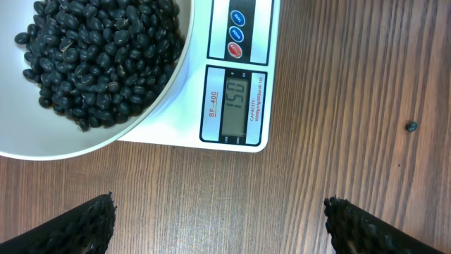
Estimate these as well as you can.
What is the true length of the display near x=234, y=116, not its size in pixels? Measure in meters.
My estimate is 0.051 meters.
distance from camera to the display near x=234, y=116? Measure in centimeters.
20.4 centimeters from the camera.
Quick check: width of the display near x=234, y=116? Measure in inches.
0.8 inches, roughly.
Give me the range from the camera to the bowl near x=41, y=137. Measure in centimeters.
It's 14.9 centimeters away.
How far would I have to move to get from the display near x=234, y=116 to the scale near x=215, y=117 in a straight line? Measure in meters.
roughly 0.017 meters
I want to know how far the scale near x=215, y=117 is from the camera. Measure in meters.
Around 0.202 meters.
